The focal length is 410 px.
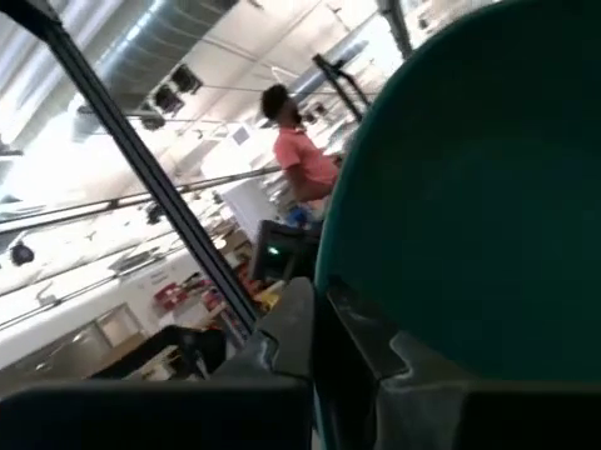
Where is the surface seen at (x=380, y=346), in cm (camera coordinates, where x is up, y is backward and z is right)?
(-2.0, -6.7, 1.3)

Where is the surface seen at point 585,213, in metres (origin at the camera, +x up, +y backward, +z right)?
(0.005, -0.166, 0.112)

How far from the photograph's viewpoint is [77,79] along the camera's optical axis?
0.658m

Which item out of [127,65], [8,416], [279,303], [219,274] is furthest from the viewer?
[127,65]

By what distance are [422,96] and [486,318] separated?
0.086m

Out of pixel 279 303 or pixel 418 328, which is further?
pixel 418 328

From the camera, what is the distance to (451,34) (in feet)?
0.444

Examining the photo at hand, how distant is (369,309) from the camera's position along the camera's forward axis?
0.082 metres

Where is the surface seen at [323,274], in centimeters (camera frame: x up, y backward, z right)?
(-1.2, -10.2, 0.6)

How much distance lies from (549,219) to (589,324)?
1.75 inches

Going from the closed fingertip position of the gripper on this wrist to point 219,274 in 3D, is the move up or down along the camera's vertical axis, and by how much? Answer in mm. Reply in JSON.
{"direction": "down", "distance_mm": 61}

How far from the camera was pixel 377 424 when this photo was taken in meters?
0.065

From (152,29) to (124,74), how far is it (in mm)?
388

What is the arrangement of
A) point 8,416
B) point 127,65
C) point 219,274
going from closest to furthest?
point 8,416 < point 219,274 < point 127,65

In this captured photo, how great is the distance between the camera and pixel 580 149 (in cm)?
16.5

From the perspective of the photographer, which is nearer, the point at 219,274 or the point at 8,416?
the point at 8,416

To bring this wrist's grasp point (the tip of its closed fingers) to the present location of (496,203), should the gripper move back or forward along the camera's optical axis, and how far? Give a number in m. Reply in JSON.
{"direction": "forward", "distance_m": 0.048}

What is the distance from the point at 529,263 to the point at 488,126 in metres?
0.055

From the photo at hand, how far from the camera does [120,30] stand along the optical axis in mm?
2364

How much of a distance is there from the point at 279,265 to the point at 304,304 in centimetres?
40.2

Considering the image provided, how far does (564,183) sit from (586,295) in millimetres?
45

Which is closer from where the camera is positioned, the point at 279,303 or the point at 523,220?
the point at 279,303

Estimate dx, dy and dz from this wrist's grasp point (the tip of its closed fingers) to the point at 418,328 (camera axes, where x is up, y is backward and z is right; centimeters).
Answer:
(-1.9, -4.0, 3.7)

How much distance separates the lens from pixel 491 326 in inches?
6.23

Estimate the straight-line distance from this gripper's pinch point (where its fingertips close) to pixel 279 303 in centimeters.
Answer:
2.7

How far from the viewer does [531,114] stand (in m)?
0.158

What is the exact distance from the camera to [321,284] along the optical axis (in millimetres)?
97
